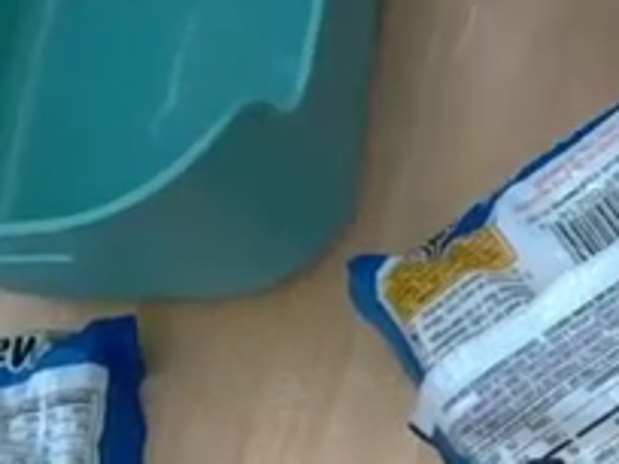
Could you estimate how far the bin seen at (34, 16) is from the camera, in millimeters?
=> 349 millimeters
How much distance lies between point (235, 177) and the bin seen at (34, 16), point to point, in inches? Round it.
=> 6 inches
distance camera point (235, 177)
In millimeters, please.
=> 214 millimeters
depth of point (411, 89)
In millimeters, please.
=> 282 millimeters
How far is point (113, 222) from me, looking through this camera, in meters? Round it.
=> 0.21 meters
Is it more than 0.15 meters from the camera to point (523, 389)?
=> Yes
